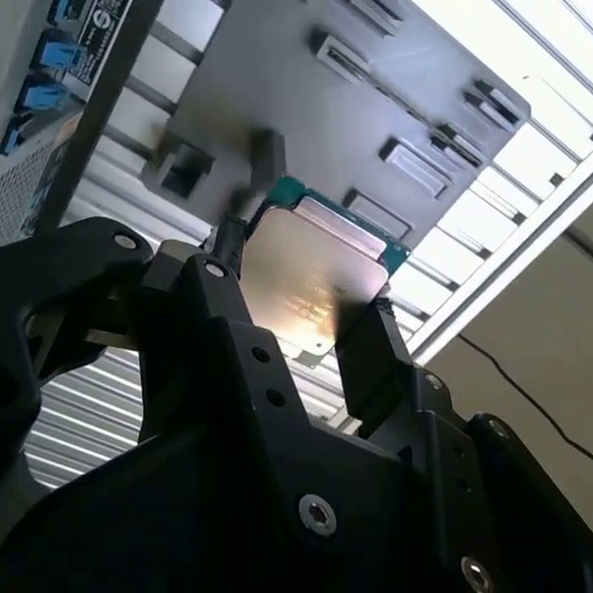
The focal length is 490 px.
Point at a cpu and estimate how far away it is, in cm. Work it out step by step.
Location: (316, 271)
Opposite edges: (248, 228), (355, 306)
Apparent size = √((355 − 248)² + (306 − 228)²) = 132 px
Actual size ≈ 3.8 cm
Distance from the camera = focal length × actual size / apparent size = 490 × 3.8 / 132 = 14.1 cm
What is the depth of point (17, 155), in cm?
24.5
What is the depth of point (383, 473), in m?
0.09
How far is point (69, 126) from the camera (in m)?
0.32
